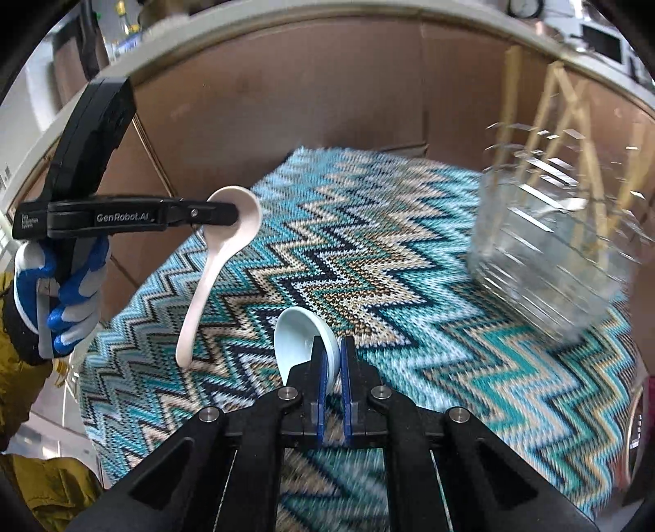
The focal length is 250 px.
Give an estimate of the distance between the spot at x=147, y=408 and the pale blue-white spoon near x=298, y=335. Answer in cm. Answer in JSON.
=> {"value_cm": 19.0}
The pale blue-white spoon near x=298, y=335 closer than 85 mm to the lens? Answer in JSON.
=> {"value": false}
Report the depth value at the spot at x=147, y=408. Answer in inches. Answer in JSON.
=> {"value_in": 6.8}
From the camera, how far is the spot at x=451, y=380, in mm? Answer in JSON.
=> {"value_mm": 160}
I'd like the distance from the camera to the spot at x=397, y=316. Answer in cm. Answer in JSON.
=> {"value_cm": 20.3}
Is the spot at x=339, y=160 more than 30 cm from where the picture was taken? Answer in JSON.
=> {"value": true}
